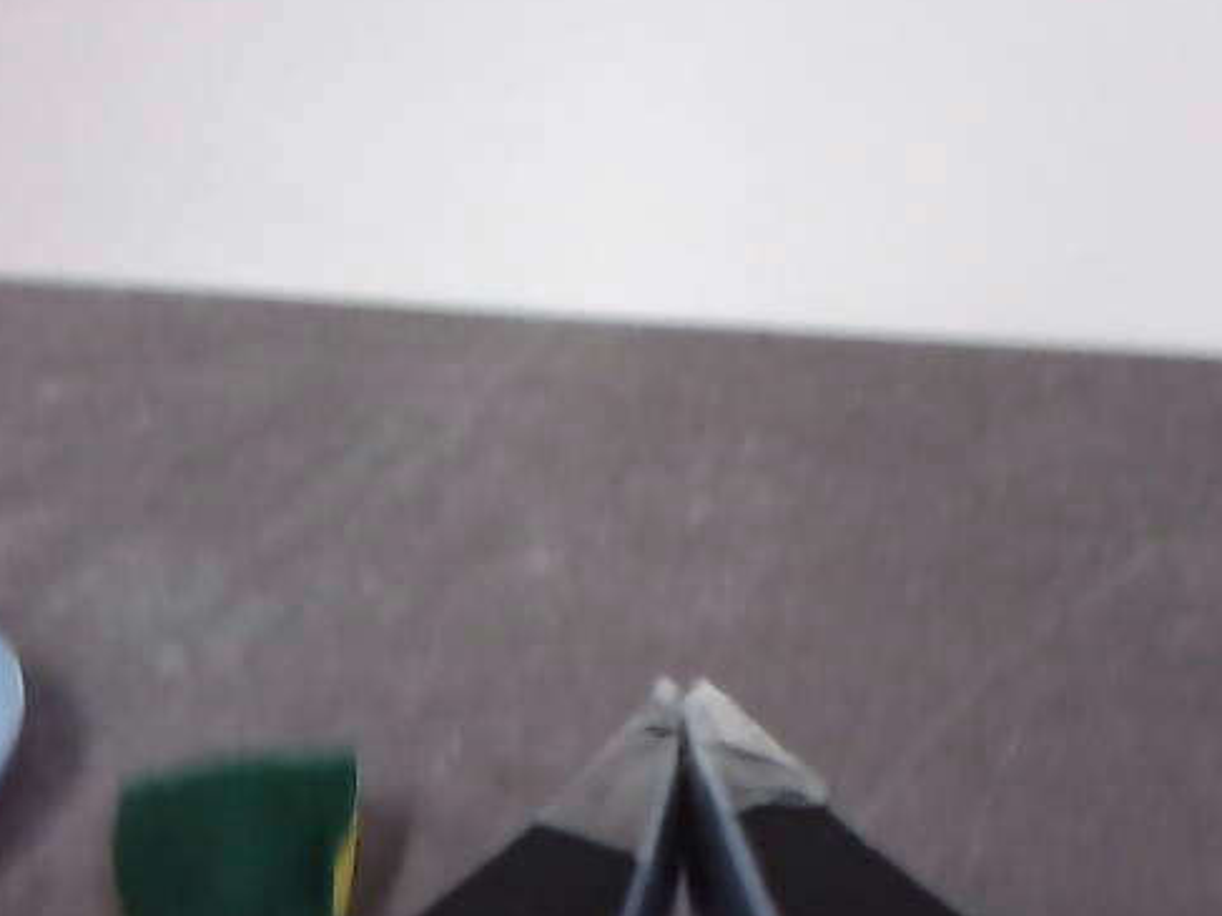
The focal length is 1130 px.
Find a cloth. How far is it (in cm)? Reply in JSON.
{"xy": [242, 844], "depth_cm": 32.3}
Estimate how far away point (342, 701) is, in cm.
43.2
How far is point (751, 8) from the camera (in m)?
0.713
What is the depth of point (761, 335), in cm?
79.7
